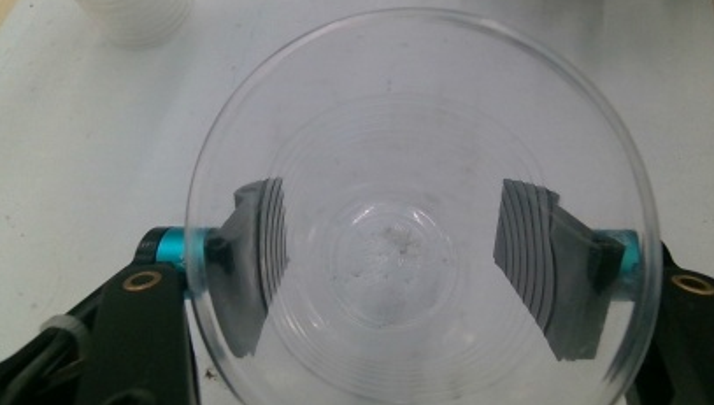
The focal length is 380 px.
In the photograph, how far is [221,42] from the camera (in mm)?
267

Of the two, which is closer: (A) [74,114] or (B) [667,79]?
(B) [667,79]

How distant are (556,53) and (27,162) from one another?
345mm

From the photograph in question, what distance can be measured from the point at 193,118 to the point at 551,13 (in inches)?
9.76

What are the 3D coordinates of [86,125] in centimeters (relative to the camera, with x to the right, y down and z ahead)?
(-17.9, -5.1, 25.0)

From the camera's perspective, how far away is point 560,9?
25.5cm

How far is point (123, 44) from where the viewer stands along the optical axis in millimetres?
271

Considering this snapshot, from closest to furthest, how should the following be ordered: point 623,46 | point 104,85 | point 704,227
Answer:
1. point 704,227
2. point 623,46
3. point 104,85

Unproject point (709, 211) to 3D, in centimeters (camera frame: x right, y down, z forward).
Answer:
(18.2, 0.5, 19.5)

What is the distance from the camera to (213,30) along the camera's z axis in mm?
273

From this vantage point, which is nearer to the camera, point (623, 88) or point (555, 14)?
point (623, 88)

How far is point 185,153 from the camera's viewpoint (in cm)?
23.6

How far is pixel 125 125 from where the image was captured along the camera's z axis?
24.8cm

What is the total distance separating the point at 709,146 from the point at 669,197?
4.2 centimetres

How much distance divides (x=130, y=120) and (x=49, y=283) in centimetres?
10.8

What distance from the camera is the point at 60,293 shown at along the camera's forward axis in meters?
0.21

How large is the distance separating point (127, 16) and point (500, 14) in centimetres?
24.9

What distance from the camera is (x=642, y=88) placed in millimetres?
226

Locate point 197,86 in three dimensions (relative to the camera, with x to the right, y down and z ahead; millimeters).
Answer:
(-107, -78, 255)

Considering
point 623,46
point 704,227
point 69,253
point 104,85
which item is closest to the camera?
point 704,227

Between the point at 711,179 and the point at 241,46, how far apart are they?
29.4cm

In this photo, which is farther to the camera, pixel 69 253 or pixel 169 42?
pixel 169 42

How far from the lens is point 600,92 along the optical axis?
0.743 ft
